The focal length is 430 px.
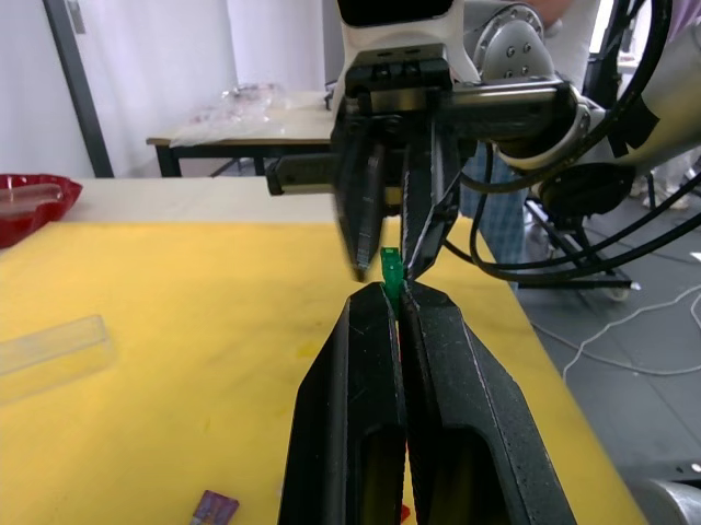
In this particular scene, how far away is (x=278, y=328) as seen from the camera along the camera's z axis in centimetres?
32.7

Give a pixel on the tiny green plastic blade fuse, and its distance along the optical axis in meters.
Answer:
(391, 273), 0.100 meters

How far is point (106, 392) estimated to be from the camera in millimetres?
274

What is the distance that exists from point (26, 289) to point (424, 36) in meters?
0.429

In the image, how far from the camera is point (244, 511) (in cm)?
19.8

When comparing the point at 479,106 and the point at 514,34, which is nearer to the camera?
the point at 479,106

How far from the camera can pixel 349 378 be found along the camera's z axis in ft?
0.214

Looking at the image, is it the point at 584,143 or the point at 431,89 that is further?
the point at 584,143

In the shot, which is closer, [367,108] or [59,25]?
[367,108]

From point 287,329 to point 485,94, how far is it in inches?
8.89

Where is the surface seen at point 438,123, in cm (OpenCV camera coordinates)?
(3.2, -4.7, 15.4)

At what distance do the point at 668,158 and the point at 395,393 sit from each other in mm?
301

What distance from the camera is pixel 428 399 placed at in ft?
0.204

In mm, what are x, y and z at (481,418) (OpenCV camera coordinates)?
(19, 23, 60)

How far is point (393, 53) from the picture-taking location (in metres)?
0.163

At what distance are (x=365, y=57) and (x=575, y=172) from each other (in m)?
0.191

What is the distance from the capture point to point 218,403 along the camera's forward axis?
26.2 cm

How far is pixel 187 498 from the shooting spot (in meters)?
0.205
